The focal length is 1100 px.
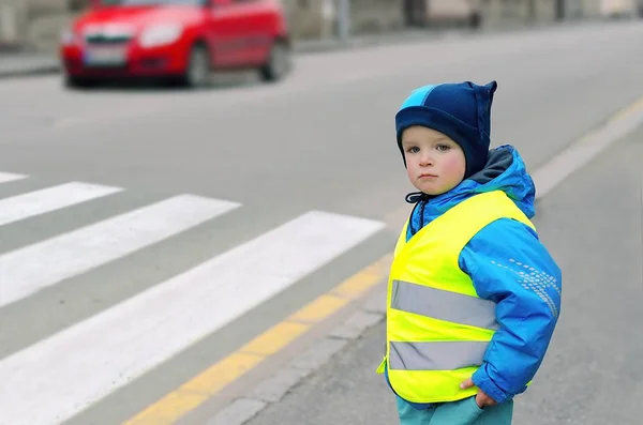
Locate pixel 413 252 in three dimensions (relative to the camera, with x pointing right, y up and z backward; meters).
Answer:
(0.22, -0.10, -2.69)

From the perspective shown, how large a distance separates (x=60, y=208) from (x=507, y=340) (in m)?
5.74

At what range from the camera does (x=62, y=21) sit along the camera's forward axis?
25016 millimetres

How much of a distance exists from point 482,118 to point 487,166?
0.41 feet

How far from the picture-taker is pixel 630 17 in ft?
216

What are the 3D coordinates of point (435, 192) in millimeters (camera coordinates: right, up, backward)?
(279, 50, -2703)

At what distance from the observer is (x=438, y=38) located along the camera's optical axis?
1489 inches

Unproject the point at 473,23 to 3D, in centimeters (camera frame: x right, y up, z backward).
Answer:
(635, 794, -4622)

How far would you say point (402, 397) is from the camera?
9.09 ft

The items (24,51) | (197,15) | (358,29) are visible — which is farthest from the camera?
(358,29)

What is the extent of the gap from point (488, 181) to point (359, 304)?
323 cm

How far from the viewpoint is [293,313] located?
573cm

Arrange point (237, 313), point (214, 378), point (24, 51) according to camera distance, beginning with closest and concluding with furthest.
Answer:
1. point (214, 378)
2. point (237, 313)
3. point (24, 51)

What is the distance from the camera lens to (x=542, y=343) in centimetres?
255

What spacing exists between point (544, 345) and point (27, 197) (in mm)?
6160

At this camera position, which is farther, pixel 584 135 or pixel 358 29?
pixel 358 29

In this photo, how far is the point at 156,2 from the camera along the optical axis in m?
16.8

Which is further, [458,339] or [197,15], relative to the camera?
[197,15]

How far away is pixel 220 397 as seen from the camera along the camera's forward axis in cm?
456

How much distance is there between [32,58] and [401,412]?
21.1 meters

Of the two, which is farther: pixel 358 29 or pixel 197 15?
pixel 358 29

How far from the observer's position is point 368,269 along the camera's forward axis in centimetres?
664

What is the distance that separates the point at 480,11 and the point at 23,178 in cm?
4108
